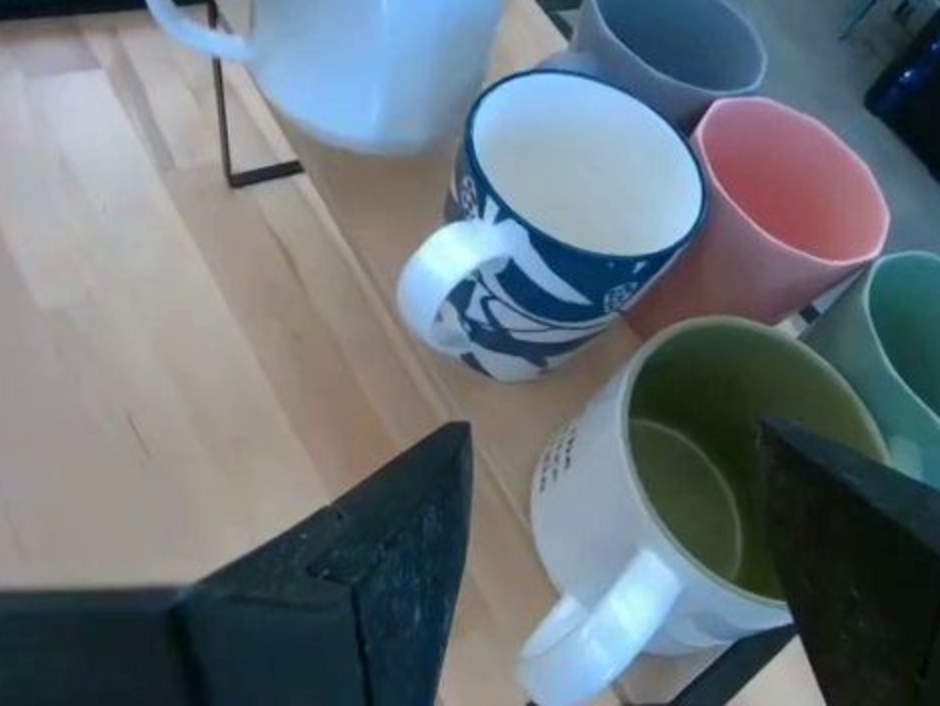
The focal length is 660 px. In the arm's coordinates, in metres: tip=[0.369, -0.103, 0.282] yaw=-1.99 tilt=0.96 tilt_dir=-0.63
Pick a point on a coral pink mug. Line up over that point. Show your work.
Coral pink mug: pixel (783, 173)
Spot straight below the gripper: (411, 667)
Gap right in the picture: about 0.116 m
Gap up in the picture: about 0.173 m
Picture right, in the arm's axes = (cos(yaw), sin(yaw)) = (cos(-1.99), sin(-1.99)) = (-0.407, -0.913)
Picture up, in the arm's axes = (-sin(yaw), cos(yaw)) = (0.913, -0.407)
Move = gap right * picture right + gap up * picture up = 0.116 * (-0.407, -0.913) + 0.173 * (0.913, -0.407) = (0.111, -0.176) m
Goal = tip + move = (0.369, -0.103) + (0.111, -0.176) = (0.480, -0.279) m
Length of the move = sqrt(0.111^2 + (-0.176)^2) = 0.208 m
Lined up already (within 0.02 m)? 0.208 >= 0.02, so no
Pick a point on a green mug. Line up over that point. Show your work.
Green mug: pixel (921, 335)
Spot straight below the gripper: (411, 667)
Gap right in the picture: about 0.173 m
Gap up in the picture: about 0.106 m
Picture right, in the arm's axes = (cos(yaw), sin(yaw)) = (cos(-1.99), sin(-1.99)) = (-0.407, -0.913)
Picture up, in the arm's axes = (-sin(yaw), cos(yaw)) = (0.913, -0.407)
Move = gap right * picture right + gap up * picture up = 0.173 * (-0.407, -0.913) + 0.106 * (0.913, -0.407) = (0.026, -0.201) m
Goal = tip + move = (0.369, -0.103) + (0.026, -0.201) = (0.395, -0.304) m
Length of the move = sqrt(0.026^2 + (-0.201)^2) = 0.203 m
Lined up already (within 0.02 m)? 0.203 >= 0.02, so no
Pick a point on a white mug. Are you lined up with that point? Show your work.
White mug: pixel (367, 55)
Spot straight below the gripper: (411, 667)
Gap right in the picture: about -0.061 m
Gap up in the picture: about 0.180 m
Picture right, in the arm's axes = (cos(yaw), sin(yaw)) = (cos(-1.99), sin(-1.99)) = (-0.407, -0.913)
Picture up, in the arm's axes = (-sin(yaw), cos(yaw)) = (0.913, -0.407)
Move = gap right * picture right + gap up * picture up = -0.061 * (-0.407, -0.913) + 0.180 * (0.913, -0.407) = (0.189, -0.018) m
Goal = tip + move = (0.369, -0.103) + (0.189, -0.018) = (0.558, -0.121) m
Length of the move = sqrt(0.189^2 + (-0.018)^2) = 0.190 m
Lined up (within 0.02 m)? 0.190 >= 0.02, so no
